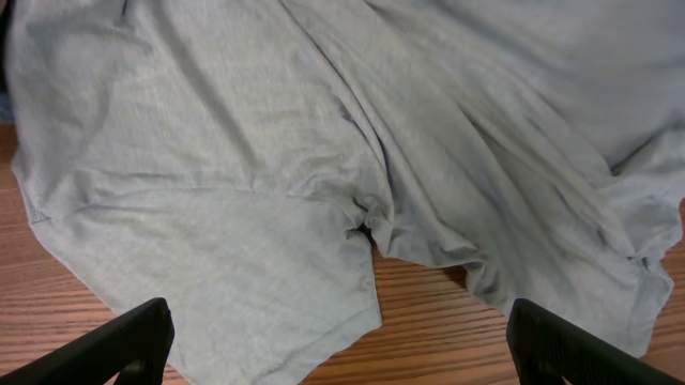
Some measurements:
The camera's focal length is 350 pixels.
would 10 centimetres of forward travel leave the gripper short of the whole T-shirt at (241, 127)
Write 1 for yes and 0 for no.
1

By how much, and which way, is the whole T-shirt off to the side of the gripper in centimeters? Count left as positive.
7.0

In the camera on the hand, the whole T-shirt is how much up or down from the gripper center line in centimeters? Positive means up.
0.7

